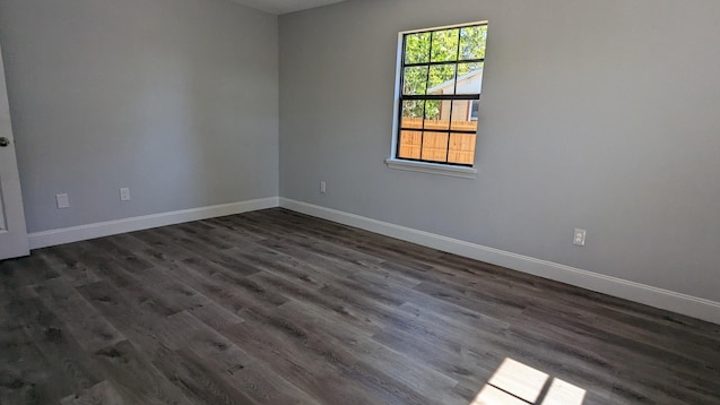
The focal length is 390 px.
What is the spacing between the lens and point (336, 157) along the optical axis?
4422 mm

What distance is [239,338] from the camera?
2093mm

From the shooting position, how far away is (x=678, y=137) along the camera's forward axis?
2.46 m

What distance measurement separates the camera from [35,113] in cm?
314

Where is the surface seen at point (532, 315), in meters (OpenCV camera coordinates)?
(1.11, 0.72, 2.48)

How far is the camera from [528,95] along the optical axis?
300cm

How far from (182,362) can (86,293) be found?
1130mm

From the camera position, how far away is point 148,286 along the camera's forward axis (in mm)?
2649

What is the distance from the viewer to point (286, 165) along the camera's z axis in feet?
16.4

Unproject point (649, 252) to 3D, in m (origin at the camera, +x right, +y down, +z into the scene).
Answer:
(1.99, 0.35, 2.66)

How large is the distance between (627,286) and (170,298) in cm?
316

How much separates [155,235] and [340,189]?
6.41 feet

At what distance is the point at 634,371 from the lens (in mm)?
1942

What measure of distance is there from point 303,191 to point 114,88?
2.22 meters

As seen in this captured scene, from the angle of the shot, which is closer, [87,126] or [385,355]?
[385,355]

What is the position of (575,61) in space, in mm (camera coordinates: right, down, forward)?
(1541, -1004, 2756)

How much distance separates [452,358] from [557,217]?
1.61m

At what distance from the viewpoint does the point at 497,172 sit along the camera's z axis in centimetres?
324

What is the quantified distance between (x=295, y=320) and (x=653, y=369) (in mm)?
1917

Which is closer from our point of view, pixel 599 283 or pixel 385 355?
pixel 385 355

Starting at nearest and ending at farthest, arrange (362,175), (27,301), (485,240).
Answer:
(27,301)
(485,240)
(362,175)

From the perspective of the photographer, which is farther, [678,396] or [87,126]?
[87,126]

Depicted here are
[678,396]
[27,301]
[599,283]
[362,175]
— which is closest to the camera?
[678,396]
